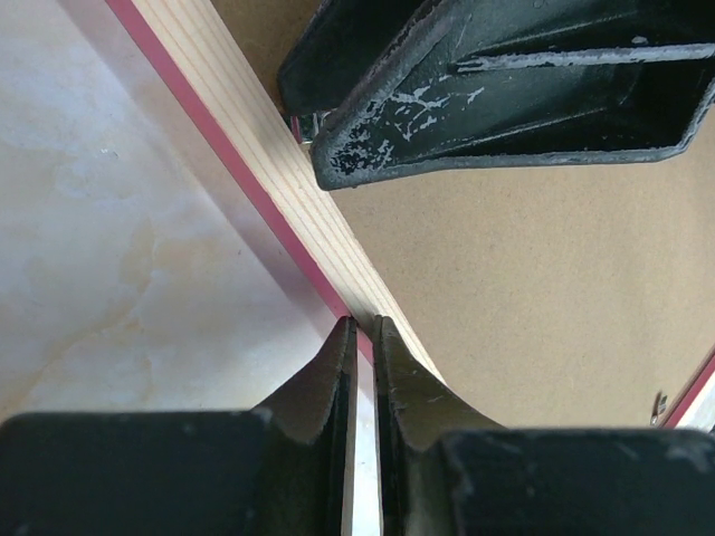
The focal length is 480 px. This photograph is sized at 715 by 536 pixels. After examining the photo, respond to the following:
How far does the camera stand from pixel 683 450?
0.104 ft

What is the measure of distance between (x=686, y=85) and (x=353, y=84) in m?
0.074

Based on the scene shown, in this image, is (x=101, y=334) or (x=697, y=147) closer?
(x=101, y=334)

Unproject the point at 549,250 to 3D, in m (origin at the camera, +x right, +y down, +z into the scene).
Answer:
(0.084, -0.008, 0.208)

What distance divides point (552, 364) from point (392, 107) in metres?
0.184

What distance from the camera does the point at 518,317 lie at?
8.26 inches

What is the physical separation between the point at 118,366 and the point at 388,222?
0.090 metres

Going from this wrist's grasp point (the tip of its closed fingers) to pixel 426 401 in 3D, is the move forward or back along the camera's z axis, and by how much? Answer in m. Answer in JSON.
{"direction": "back", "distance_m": 0.065}

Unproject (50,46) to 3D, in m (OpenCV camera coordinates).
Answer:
(-0.067, -0.049, 0.106)

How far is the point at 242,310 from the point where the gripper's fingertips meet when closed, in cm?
3.8

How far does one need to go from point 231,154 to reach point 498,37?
7.3 cm

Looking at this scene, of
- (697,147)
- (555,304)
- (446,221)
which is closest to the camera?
(446,221)

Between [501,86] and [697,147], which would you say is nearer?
[501,86]

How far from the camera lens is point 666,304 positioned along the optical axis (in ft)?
0.919

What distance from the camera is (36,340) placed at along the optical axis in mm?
118

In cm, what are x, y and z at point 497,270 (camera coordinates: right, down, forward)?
(5.7, 0.1, 19.4)

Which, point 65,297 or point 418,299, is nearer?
point 65,297

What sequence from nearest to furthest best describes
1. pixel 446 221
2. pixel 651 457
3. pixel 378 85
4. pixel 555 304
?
1. pixel 651 457
2. pixel 378 85
3. pixel 446 221
4. pixel 555 304

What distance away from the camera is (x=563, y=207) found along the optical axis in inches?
8.14

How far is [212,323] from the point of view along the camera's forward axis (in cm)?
14.2

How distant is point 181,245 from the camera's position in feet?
0.431

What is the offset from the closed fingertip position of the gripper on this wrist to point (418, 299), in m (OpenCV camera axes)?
(0.020, -0.008, 0.026)

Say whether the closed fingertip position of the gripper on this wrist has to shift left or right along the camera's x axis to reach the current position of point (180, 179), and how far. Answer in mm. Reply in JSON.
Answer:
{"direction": "left", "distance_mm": 49}

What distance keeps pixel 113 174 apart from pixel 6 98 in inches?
1.00

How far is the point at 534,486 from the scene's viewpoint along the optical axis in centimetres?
3.0

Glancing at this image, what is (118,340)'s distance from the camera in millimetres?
129
